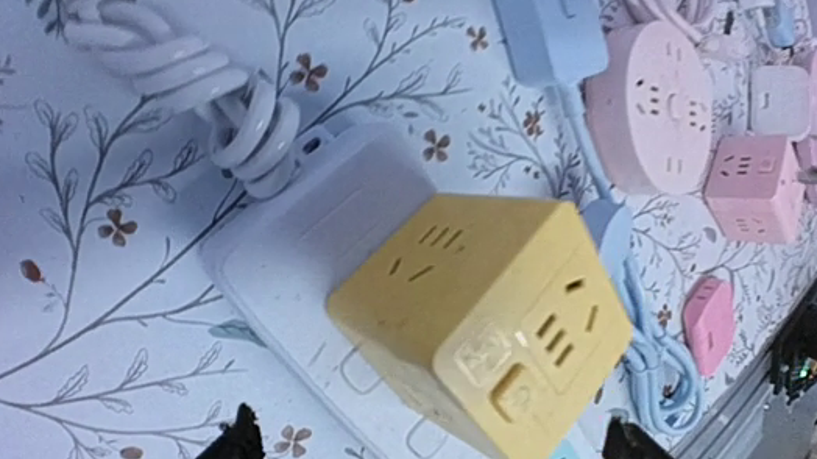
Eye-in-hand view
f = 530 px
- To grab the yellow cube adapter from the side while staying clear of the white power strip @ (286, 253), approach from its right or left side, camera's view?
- right
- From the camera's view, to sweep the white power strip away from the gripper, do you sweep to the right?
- no
